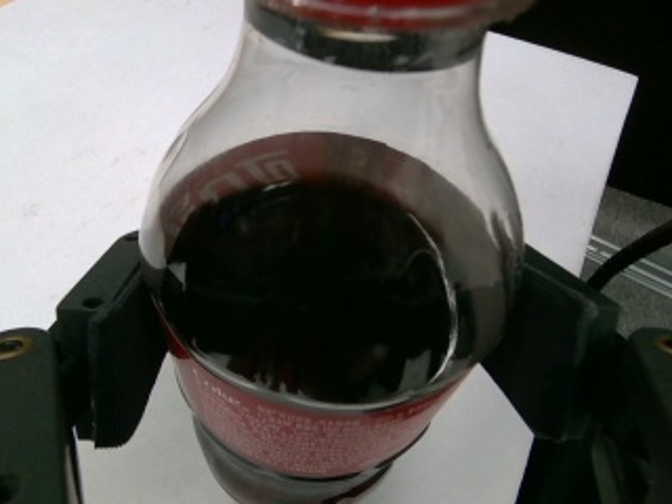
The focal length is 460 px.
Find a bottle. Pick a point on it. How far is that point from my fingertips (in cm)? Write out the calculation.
Where the fingertips would meet: at (322, 260), depth ≈ 11.2 cm
Bottle: at (332, 229), depth ≈ 6.4 cm
Forward = object depth - fingertip depth = 6.4 - 11.2 = -4.8 cm
Right of the fingertips ≈ -0.3 cm
Down from the fingertips ≈ -0.5 cm
Straight-line distance = √(forward² + right² + down²) = √((-4.8)² + (-0.3)² + (-0.5)²) = 4.8 cm
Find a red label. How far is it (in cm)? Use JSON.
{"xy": [305, 442], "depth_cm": 7.9}
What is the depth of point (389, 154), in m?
0.062
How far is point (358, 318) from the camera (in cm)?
6.6
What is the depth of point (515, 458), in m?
0.189
